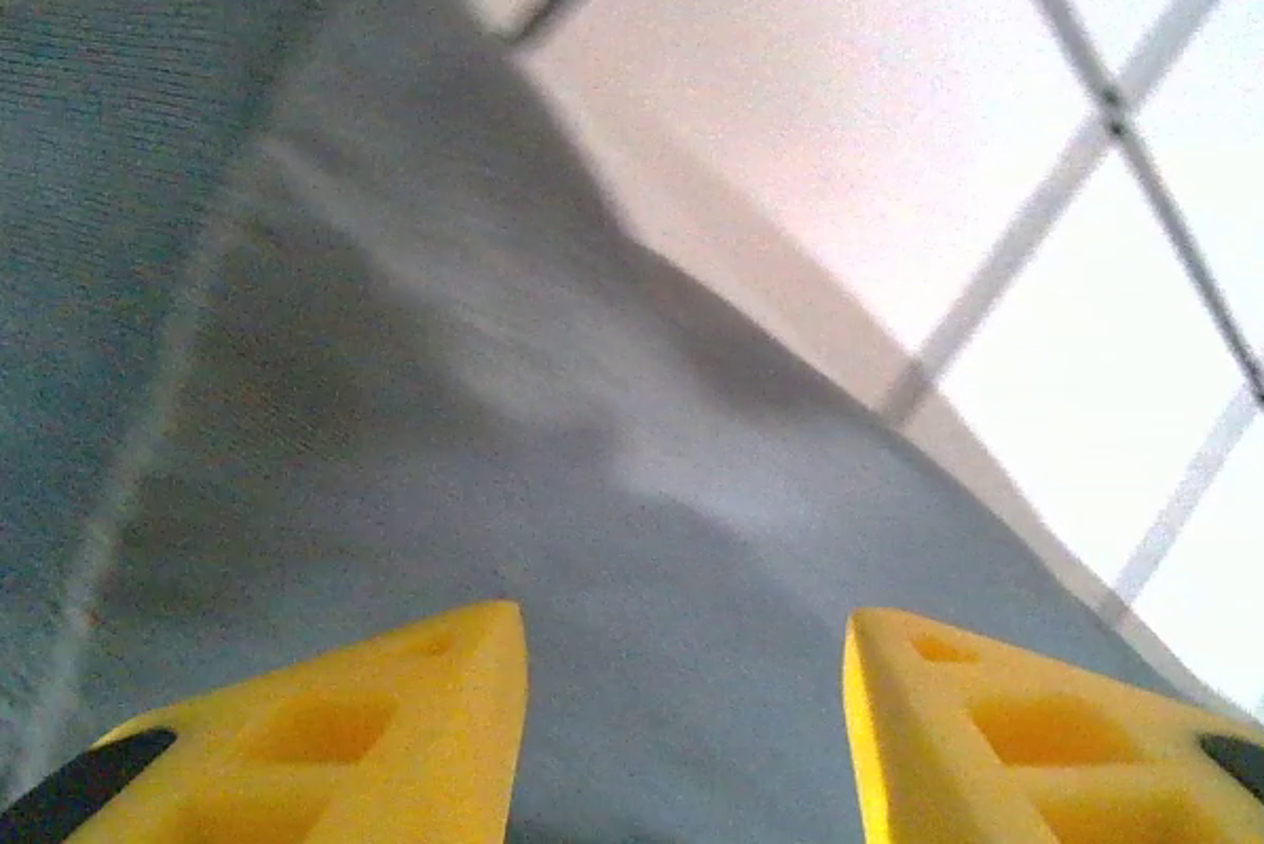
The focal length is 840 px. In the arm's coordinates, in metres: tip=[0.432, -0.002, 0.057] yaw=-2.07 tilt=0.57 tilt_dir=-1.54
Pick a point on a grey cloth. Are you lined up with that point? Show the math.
Grey cloth: pixel (453, 398)
Where the gripper would land: (536, 503)
Offset right in the picture ≈ -0.013 m
Offset up in the picture ≈ 0.019 m
Picture right, in the arm's axes = (cos(yaw), sin(yaw)) = (cos(-2.07), sin(-2.07)) = (-0.479, -0.878)
Picture up, in the arm's axes = (-sin(yaw), cos(yaw)) = (0.878, -0.479)
Move = offset right · picture right + offset up · picture up = -0.013 · (-0.479, -0.878) + 0.019 · (0.878, -0.479) = (0.023, 0.002) m
New position = tip + move = (0.432, -0.002) + (0.023, 0.002) = (0.455, 0.000) m
Length of the move = √(0.023² + 0.002²) = 0.023 m
Lined up (within 0.02 m)? 0.023 ≥ 0.02, so no
